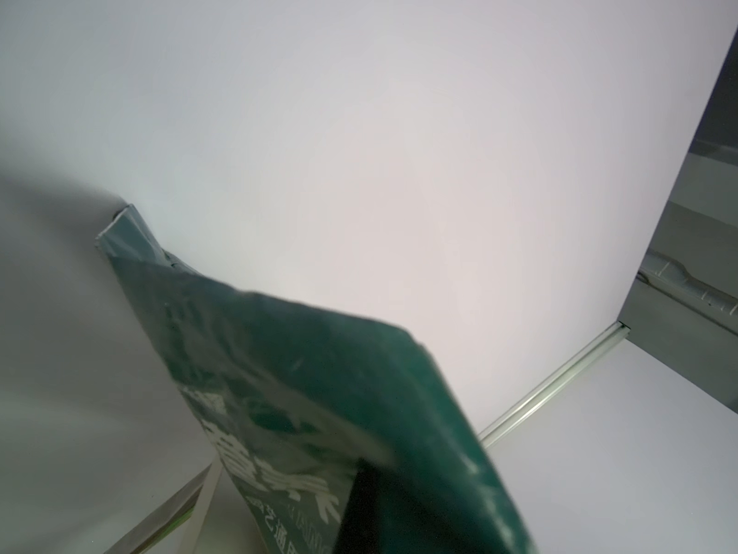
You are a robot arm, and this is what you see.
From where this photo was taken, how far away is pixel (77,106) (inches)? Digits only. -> 4.6
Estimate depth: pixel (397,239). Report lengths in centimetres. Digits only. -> 22.7
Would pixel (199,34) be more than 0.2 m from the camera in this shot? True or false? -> False.
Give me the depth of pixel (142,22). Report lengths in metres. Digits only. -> 0.113
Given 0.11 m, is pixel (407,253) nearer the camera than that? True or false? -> False.
